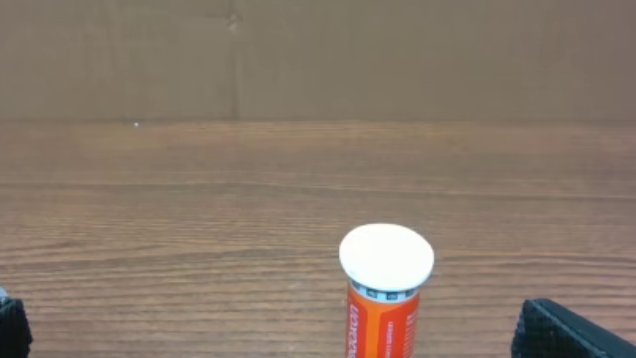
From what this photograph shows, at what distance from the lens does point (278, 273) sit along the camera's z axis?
39.2cm

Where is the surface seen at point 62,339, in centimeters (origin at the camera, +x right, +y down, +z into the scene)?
(-17.0, 10.7, 33.1)

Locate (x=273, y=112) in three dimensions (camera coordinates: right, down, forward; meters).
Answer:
(-0.056, -0.084, 0.638)

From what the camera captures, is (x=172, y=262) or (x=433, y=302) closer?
(x=433, y=302)

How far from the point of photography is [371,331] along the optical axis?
0.656 feet

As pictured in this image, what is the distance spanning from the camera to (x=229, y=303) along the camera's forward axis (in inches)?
14.34

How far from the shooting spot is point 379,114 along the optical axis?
639 mm

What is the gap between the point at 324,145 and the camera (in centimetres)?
57.9

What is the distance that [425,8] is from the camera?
577mm

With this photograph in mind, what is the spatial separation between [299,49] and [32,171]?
329 mm

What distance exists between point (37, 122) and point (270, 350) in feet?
1.625

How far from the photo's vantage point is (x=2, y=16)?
1.879 ft

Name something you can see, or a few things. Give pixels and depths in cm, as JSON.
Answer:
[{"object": "white cap", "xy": [385, 253], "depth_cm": 20.2}]

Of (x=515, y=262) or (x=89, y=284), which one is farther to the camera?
(x=515, y=262)

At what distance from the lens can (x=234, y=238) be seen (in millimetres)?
428

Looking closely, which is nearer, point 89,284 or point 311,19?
point 89,284

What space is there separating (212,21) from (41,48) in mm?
220

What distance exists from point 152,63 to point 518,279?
46.0 cm
